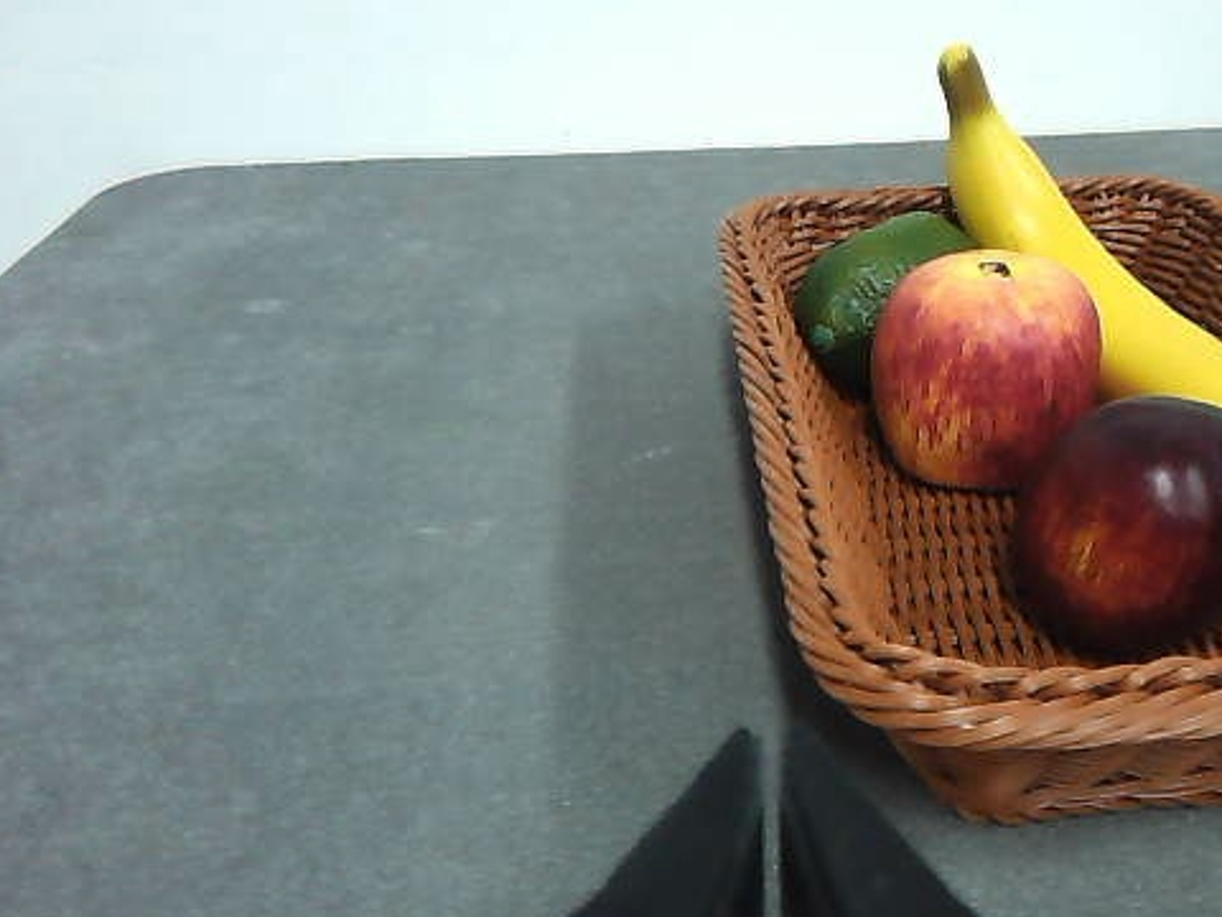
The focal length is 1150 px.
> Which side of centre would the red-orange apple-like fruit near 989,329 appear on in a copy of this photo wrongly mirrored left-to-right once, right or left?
left
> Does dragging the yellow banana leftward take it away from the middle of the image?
no
